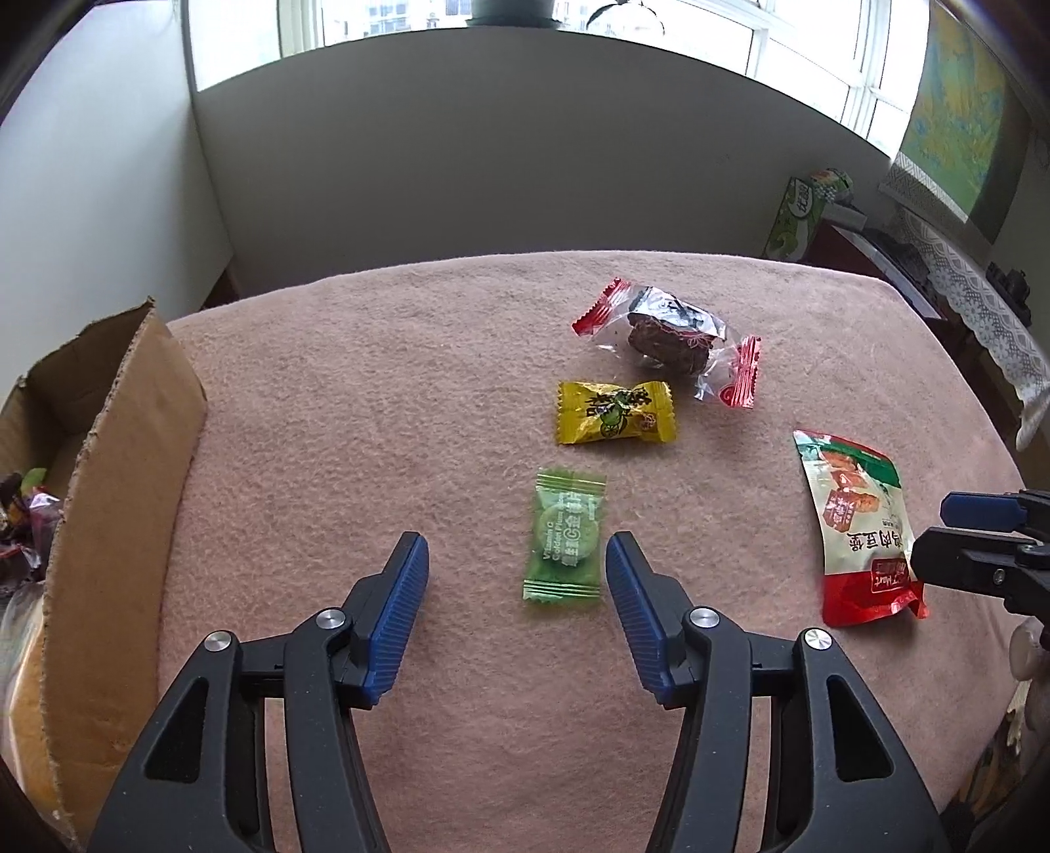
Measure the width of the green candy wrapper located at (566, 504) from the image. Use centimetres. 2.3
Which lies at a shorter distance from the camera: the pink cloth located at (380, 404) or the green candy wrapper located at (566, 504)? green candy wrapper
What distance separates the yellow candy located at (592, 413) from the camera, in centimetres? 16.0
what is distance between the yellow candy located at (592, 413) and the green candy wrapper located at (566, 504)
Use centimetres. 4.2
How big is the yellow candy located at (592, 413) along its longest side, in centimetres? 4.8
